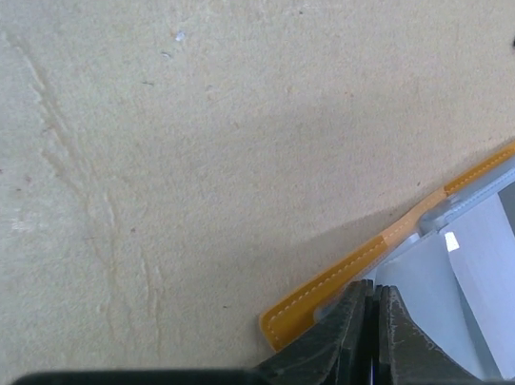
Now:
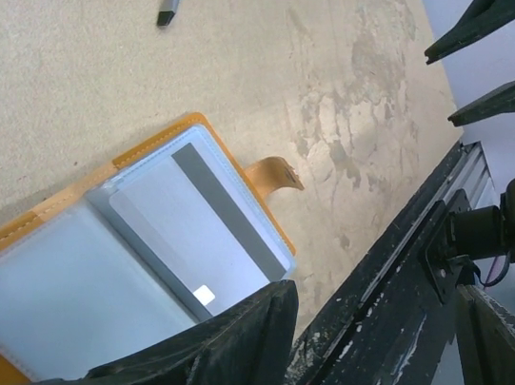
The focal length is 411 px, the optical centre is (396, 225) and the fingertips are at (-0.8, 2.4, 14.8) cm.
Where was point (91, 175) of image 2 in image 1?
[426, 199]
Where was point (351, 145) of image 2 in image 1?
out of view
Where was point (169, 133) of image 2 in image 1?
[496, 160]
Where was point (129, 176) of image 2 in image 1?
[459, 211]
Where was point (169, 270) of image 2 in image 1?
[470, 310]
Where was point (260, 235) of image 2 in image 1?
out of view
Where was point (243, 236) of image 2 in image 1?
out of view
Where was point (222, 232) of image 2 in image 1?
out of view
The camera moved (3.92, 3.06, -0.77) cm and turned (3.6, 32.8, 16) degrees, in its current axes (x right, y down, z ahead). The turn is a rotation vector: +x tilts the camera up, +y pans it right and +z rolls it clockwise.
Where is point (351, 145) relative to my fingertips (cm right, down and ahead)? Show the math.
In image 1: out of view, so can't triangulate
Depth ≈ 36.9 cm
Right of the camera = (x - centre x) · depth / focal length = (351 - 396) · 36.9 / 411 = -4.0 cm
Down from the camera = (y - centre y) · depth / focal length = (145 - 225) · 36.9 / 411 = -7.2 cm
Offset = (right, down, depth) - fingertips = (-4.0, -7.2, 36.9) - (-0.8, 2.4, 14.8) = (-3.2, -9.6, 22.1) cm
Would closing now pinch that exact spot? no
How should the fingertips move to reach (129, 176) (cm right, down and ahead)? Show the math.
In image 1: (459, 211)
Lens distortion: small
Corrected for the turn = (459, 211) rotated by (-3.6, -32.8, -16) degrees = (212, 254)
Disparity in x = 212 - 129 = 83 px
Pixels from centre = 212 - 396 = -184 px
Depth = (focal length · move right - pixels from centre · move ahead) / disparity = (411 · 3.92 - (-184) · (-0.77)) / 83 = (1611.12 - 141.68) / 83 = 1469.44 / 83 = 17.7 cm
Right of the camera ≈ -11.7 cm
Down from the camera ≈ -2.1 cm
Offset = (right, down, depth) - fingertips = (-11.7, -2.1, 17.7) - (-0.8, 2.4, 14.8) = (-10.9, -4.5, 2.9) cm
Would closing now pinch that exact spot? no
